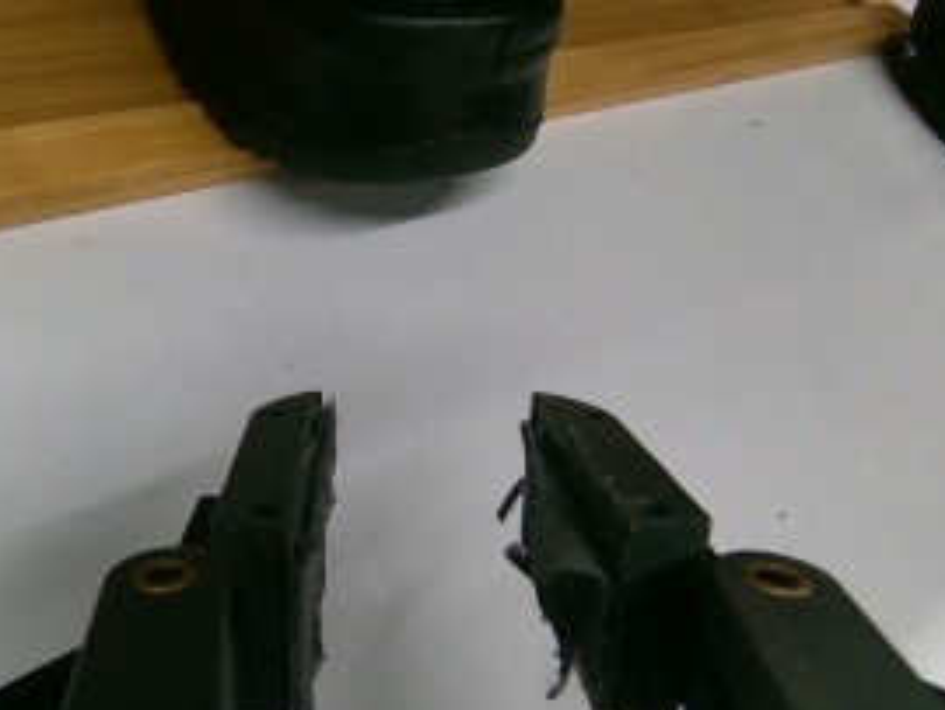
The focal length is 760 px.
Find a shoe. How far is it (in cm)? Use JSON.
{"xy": [376, 92], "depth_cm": 15.7}
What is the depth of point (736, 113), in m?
0.275
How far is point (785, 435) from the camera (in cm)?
18.9
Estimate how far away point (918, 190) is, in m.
0.280
